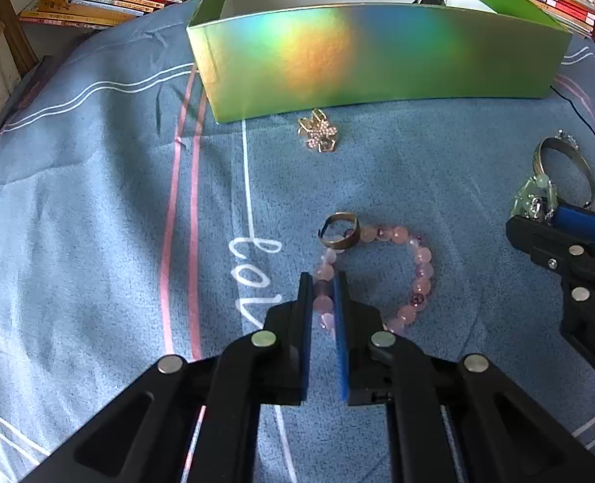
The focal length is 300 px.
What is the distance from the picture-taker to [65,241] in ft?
0.52

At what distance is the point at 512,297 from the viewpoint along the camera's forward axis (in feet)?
0.39

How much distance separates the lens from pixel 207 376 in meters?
0.07

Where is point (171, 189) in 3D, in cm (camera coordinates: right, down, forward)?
(-7.4, -2.9, 16.6)

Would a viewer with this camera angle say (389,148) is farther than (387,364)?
Yes

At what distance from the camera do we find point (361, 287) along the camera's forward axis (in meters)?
0.13

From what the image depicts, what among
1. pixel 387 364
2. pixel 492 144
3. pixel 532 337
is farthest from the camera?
pixel 492 144

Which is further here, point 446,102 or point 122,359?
point 446,102

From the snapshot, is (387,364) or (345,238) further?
(345,238)

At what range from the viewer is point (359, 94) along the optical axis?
17.4cm

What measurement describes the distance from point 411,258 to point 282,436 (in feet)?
0.32

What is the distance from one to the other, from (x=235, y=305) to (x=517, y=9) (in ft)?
1.08

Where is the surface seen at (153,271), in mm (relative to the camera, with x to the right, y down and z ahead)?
(-74, 17, 143)

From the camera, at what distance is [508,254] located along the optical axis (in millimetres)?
129

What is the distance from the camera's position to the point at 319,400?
0.11 meters

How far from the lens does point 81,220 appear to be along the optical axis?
16.4 cm

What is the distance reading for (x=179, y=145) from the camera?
0.590ft

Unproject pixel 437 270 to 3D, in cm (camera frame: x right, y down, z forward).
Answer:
(6.5, 1.5, 13.1)

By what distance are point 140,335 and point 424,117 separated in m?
0.21

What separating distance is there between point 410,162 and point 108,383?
0.20 m

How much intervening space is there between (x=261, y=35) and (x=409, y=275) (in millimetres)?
141

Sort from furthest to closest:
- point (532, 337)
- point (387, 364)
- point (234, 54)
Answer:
point (234, 54) > point (532, 337) > point (387, 364)

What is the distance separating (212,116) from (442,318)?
187 mm
